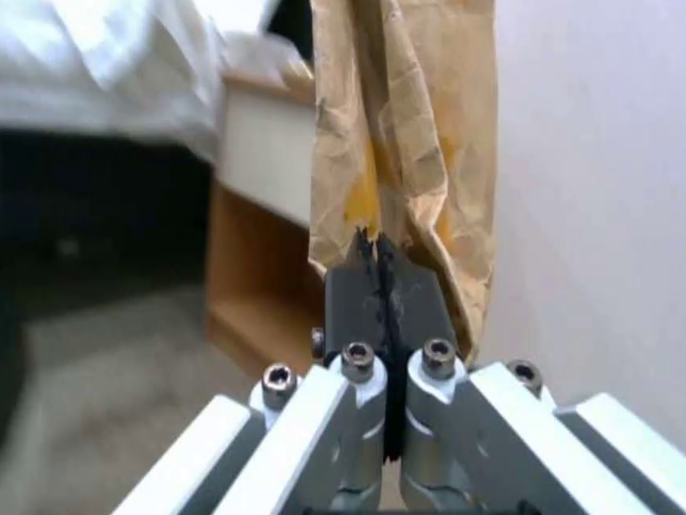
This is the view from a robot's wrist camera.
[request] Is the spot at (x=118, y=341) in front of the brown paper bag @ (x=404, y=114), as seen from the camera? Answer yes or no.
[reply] No
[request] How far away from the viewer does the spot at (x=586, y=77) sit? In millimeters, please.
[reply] Looks like 761 mm.
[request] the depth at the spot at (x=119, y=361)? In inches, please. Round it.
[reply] I'd estimate 31 in.
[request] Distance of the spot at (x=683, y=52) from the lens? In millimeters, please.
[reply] Around 675 mm.
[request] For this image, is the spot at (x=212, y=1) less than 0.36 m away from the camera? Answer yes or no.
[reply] No
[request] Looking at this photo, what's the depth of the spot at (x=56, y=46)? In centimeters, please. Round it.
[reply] Close to 57 cm.
